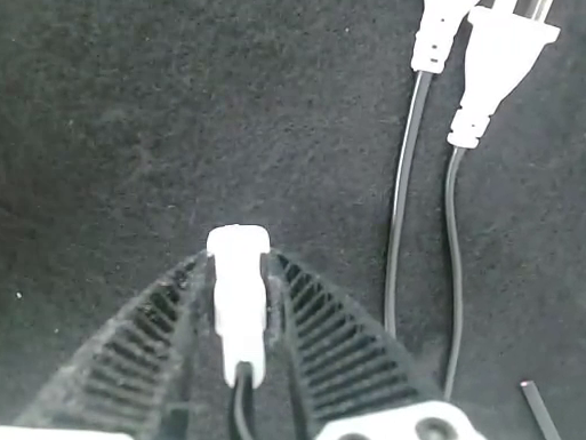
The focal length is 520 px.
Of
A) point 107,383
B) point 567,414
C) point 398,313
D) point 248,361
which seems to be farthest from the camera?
point 567,414

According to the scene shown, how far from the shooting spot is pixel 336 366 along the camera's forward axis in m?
0.093

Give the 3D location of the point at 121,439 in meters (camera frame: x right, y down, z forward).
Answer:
(-0.024, 0.031, 0.074)

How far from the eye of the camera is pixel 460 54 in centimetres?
15.2

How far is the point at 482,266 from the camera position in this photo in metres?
0.175

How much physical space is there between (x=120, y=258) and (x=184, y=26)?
0.072 m

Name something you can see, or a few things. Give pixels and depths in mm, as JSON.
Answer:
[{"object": "white plug", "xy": [239, 314], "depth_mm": 123}, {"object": "black cloth", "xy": [85, 103], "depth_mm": 145}, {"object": "loose plug", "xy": [510, 39], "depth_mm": 146}]

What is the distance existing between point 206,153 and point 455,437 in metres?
0.104

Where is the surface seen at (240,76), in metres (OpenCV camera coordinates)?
(-0.015, -0.042, 0.148)

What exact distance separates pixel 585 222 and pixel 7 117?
18.2 centimetres

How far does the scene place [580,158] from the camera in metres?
0.168

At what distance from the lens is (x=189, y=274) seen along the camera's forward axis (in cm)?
11.8

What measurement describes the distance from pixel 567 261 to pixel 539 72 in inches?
2.51

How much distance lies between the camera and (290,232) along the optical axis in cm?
16.4

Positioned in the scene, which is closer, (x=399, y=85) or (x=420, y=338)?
(x=399, y=85)

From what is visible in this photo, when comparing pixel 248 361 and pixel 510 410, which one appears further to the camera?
pixel 510 410

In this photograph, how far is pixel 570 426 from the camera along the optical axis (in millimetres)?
199

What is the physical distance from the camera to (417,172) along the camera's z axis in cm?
16.3
